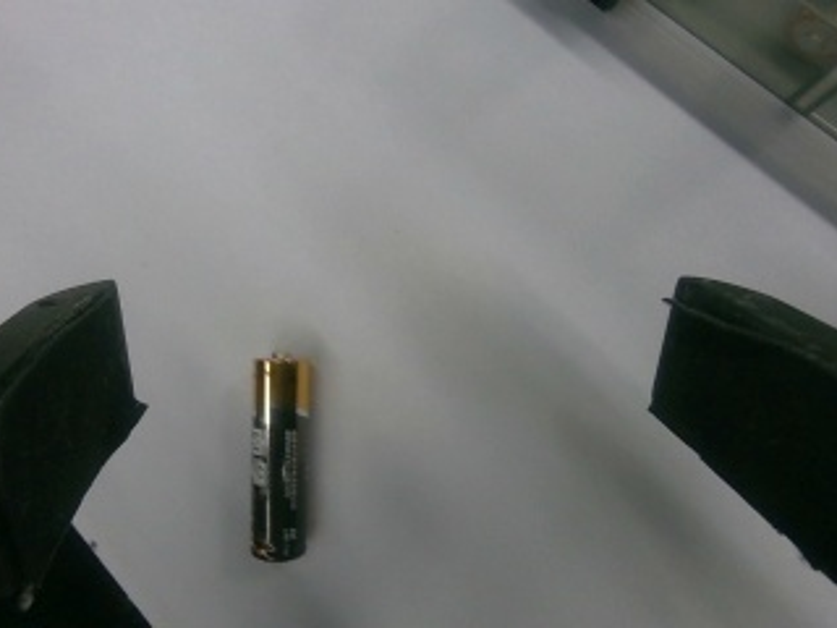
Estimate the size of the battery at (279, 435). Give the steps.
True span ≈ 4.9 cm
Endpoints: (275, 561), (283, 354)
Span in the image = √((283 - 275)² + (561 - 354)²) = 207 px
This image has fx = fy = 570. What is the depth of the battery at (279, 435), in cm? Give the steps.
Distance = focal length · true span / span in the image = 570 · 4.9 / 207 = 13.5 cm
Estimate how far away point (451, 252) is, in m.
0.142
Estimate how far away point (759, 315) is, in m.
0.073
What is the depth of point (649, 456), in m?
0.129
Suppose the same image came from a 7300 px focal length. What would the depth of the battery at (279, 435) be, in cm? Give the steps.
Distance = focal length · true span / span in the image = 7300 · 4.9 / 207 = 172.8 cm
